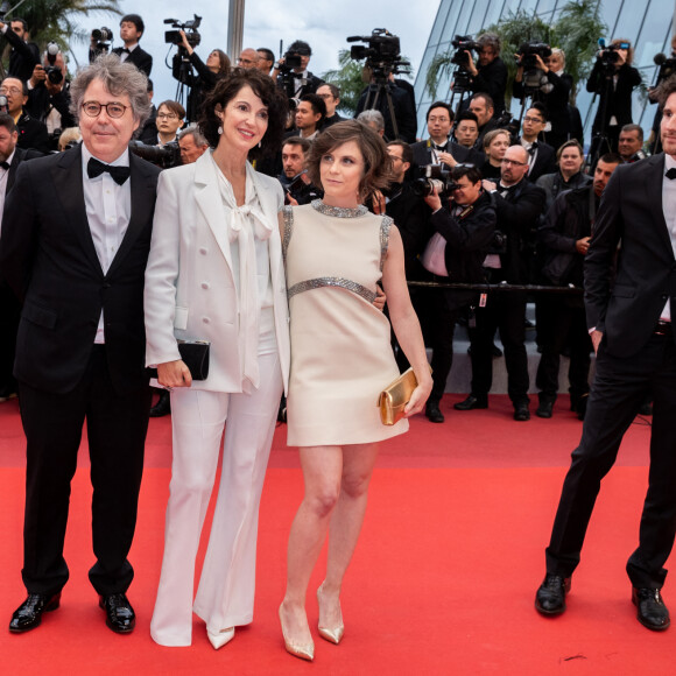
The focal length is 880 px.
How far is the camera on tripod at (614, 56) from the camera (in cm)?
777.7
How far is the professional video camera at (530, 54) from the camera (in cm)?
772.7
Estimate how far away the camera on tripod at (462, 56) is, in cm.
763.3
